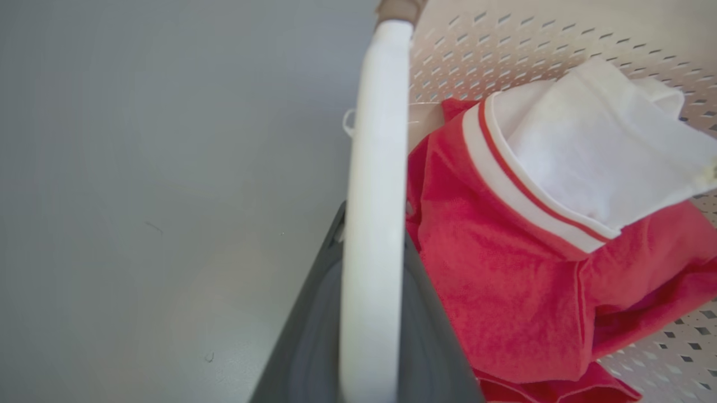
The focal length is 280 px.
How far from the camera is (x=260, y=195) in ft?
0.565

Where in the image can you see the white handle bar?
[375, 196]
